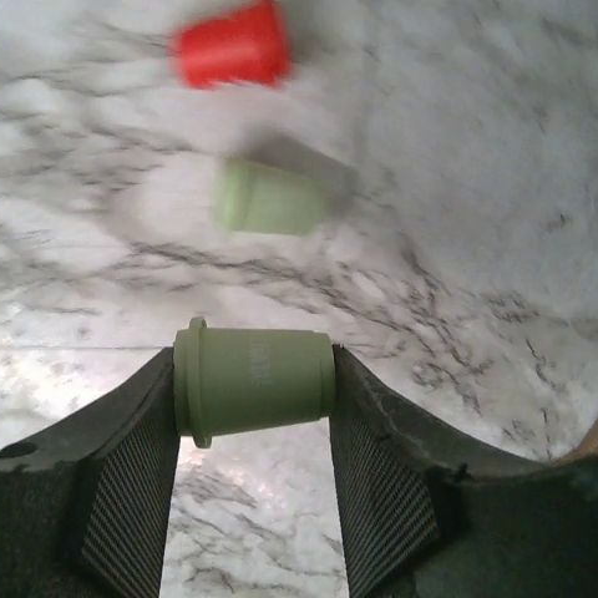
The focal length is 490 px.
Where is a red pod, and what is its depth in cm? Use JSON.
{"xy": [238, 46], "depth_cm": 18.9}
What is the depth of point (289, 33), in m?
0.215
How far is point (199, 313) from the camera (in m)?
0.240
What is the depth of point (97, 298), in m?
0.240
